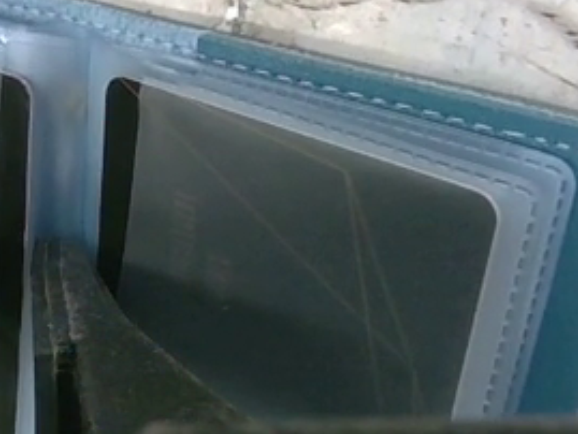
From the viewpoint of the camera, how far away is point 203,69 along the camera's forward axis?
0.128 m

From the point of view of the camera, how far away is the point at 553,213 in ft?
0.382

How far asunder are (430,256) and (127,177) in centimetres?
4.3

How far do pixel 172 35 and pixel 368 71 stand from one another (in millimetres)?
27

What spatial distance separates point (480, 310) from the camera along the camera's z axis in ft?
0.404

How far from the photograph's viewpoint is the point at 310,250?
12.8 centimetres

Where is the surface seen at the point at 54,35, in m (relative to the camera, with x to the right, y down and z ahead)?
(-0.034, -0.027, 0.132)

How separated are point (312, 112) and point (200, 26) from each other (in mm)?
20

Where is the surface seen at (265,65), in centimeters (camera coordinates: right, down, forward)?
(-0.3, -2.0, 12.5)

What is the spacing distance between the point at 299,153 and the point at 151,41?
27mm

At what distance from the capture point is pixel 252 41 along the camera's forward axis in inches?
4.93

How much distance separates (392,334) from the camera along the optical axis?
128 mm

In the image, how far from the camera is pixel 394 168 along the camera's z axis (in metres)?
0.120

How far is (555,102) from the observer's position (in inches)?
4.54

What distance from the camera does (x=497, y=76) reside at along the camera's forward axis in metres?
0.116

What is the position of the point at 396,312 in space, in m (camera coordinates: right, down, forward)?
(0.013, 0.012, 0.127)

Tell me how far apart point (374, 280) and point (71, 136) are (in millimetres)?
48
